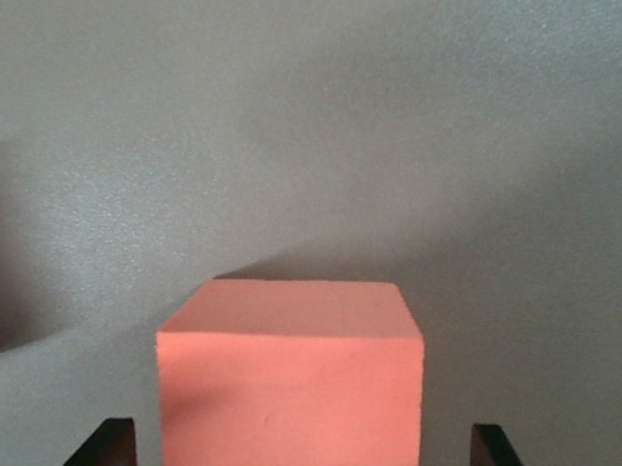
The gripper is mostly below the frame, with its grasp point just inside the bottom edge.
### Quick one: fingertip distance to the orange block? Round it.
0.04 meters

